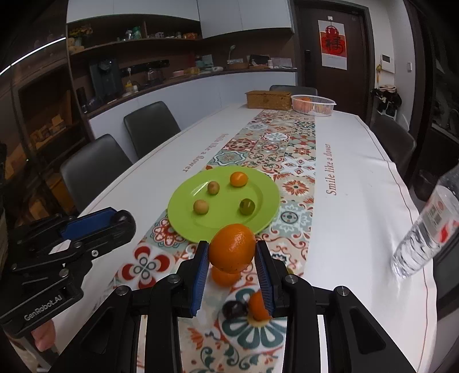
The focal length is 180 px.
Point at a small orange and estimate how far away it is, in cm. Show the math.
Location: (238, 179)
Endpoints: (229, 179), (248, 179)
Span in the image = 248 − 229 = 19 px
Real span ≈ 3.8 cm
Depth = focal length × real span ÷ span in the image = 180 × 3.8 ÷ 19 = 36.0 cm
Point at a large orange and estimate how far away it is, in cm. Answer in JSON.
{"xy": [231, 249], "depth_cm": 10.4}
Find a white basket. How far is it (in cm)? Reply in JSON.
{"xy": [321, 106], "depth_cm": 75.3}
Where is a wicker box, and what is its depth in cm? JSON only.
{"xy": [274, 100], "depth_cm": 86.2}
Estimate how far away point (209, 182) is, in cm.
36.8
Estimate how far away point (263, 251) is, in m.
0.102
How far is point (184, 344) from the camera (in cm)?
16.2
